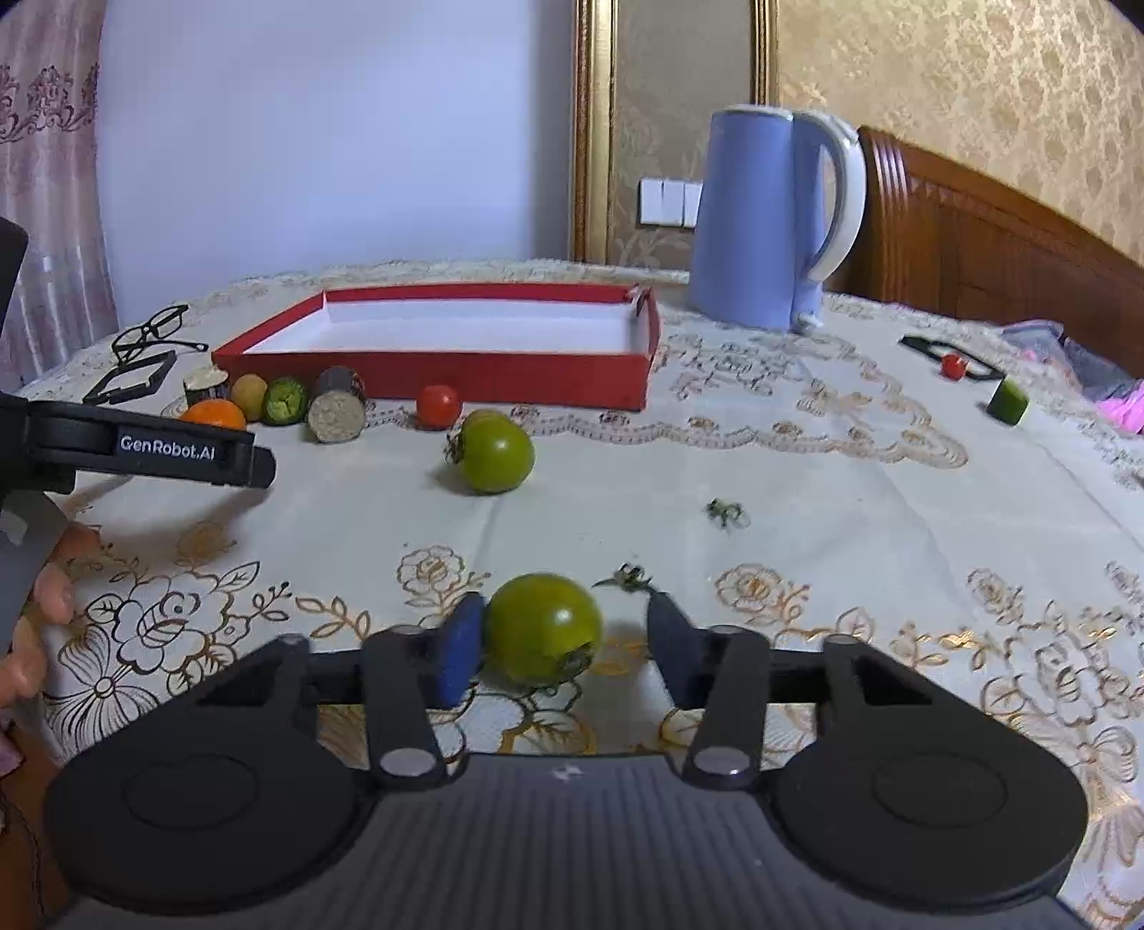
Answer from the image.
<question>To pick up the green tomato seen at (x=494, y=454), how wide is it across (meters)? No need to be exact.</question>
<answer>About 0.03 m</answer>
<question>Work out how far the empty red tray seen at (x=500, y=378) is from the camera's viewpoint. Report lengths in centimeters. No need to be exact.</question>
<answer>About 31 cm</answer>
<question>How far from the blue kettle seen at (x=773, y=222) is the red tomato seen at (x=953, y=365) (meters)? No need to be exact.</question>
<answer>About 0.22 m</answer>
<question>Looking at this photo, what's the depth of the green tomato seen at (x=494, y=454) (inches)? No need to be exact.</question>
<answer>About 9 in</answer>
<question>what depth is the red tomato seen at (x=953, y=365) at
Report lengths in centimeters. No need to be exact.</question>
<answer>About 40 cm</answer>
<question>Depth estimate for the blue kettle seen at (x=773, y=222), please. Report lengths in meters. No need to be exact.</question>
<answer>About 0.44 m</answer>
